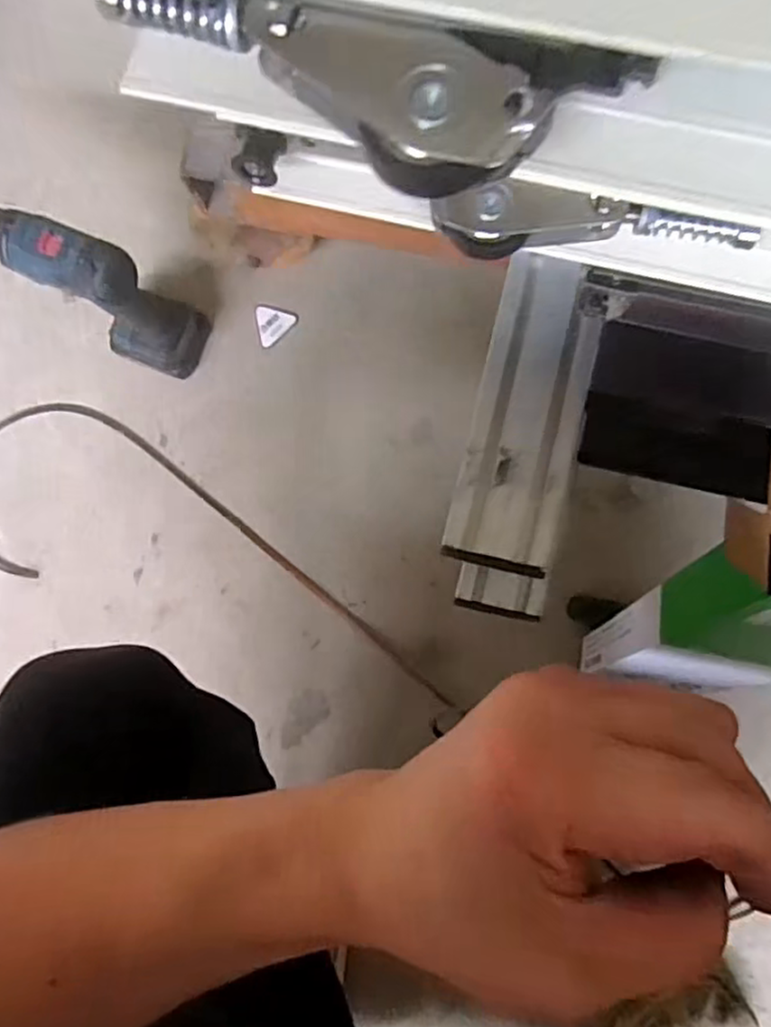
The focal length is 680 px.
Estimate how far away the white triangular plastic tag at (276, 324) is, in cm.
71.2
